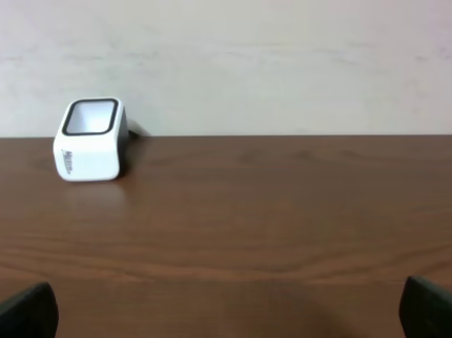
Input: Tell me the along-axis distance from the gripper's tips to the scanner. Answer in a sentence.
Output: Only counting the approach direction, the scanner is forward of the fingertip plane by 14.4 inches.
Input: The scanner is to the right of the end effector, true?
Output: nope
